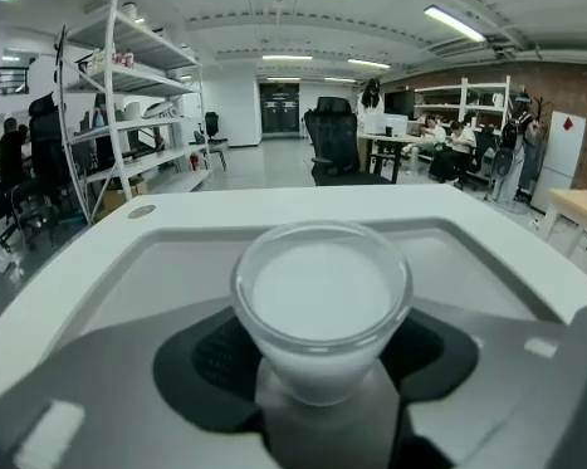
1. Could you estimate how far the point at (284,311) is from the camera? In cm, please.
roughly 5.4 cm
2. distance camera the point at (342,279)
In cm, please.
roughly 5.8 cm
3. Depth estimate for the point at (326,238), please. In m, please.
roughly 0.066 m
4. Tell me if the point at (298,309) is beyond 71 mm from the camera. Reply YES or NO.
NO
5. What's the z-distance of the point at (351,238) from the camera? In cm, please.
roughly 6.4 cm
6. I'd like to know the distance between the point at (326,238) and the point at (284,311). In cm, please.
roughly 2.8 cm
